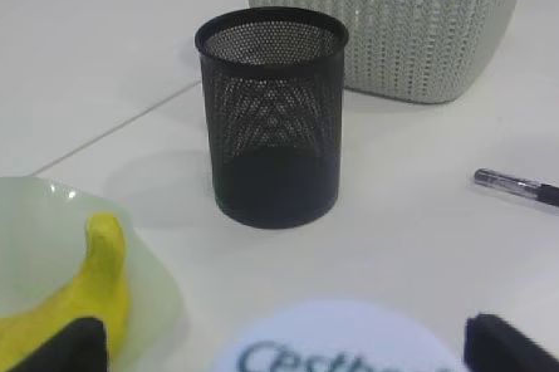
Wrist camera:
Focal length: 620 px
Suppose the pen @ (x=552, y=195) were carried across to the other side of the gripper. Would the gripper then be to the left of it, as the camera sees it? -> No
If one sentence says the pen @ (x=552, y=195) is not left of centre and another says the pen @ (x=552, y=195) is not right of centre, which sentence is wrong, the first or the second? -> The second
